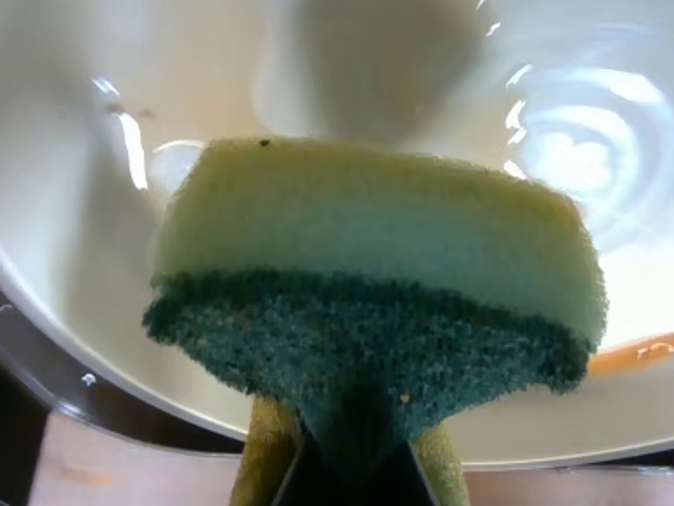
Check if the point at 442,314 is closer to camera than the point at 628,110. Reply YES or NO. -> YES.
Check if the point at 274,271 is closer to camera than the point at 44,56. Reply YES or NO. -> YES.
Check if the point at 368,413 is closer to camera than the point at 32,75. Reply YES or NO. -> YES.
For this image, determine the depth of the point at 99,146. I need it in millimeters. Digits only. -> 118
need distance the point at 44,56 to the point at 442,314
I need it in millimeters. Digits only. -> 85
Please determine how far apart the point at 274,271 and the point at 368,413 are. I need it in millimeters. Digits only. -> 25
